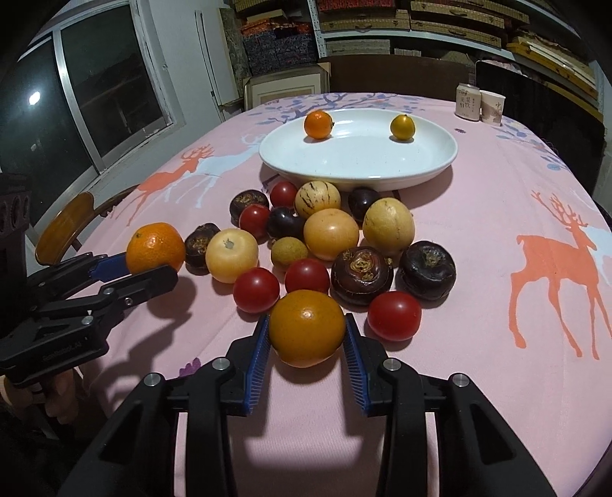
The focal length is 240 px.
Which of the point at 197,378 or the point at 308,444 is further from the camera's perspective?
the point at 308,444

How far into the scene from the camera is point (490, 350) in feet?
0.35

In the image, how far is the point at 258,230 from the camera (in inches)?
7.74

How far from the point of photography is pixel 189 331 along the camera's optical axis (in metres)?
0.15

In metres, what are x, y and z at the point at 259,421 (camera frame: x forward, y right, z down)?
(0.107, -0.027, 0.089)

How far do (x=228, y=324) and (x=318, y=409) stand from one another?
8.5 cm

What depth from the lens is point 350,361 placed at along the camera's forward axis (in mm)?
91

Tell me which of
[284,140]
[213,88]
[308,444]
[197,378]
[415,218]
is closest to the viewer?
[197,378]

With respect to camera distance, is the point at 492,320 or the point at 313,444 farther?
the point at 492,320

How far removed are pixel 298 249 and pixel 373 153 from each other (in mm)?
199

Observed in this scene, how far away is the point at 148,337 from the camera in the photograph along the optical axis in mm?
152

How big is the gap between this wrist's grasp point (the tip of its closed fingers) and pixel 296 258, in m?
0.05

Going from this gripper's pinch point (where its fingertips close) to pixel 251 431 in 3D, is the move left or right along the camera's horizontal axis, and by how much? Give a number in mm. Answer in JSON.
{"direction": "left", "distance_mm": 33}

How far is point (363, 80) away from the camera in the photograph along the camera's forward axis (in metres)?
1.06

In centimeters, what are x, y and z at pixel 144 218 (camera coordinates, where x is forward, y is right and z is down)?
(27.6, -23.7, -6.1)

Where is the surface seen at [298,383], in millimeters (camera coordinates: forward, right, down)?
(122, -6, 70)

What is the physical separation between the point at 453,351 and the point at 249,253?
152 millimetres

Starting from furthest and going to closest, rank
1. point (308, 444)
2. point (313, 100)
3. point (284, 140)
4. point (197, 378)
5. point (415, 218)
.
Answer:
point (313, 100) → point (284, 140) → point (415, 218) → point (308, 444) → point (197, 378)

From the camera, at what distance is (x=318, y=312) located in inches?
4.10

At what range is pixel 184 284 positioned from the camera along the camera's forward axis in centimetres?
18.7

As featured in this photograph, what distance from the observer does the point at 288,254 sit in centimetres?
16.2

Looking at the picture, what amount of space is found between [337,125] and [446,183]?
0.21 m

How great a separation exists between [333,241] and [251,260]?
0.197 feet

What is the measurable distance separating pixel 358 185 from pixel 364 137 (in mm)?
178

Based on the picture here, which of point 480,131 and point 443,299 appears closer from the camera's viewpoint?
point 443,299

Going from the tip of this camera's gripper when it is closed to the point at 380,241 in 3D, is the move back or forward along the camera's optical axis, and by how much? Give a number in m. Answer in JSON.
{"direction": "forward", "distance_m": 0.027}

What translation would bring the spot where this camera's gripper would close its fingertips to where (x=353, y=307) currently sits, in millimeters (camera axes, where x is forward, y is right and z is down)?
(20, 28, -6)
